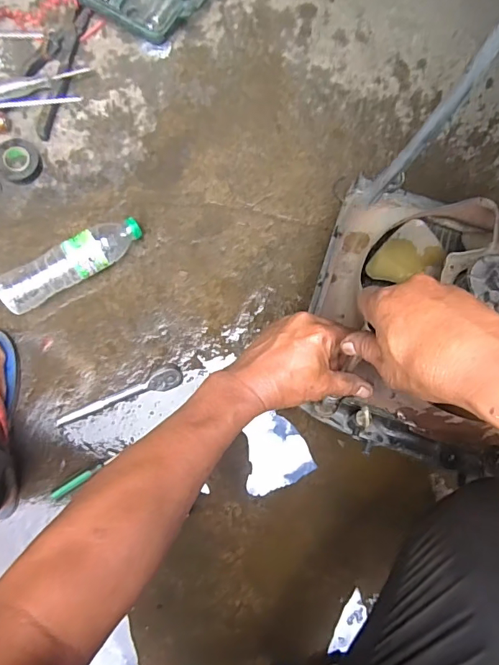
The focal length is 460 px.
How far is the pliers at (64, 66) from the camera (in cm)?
72.6
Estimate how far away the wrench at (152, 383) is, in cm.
68.1
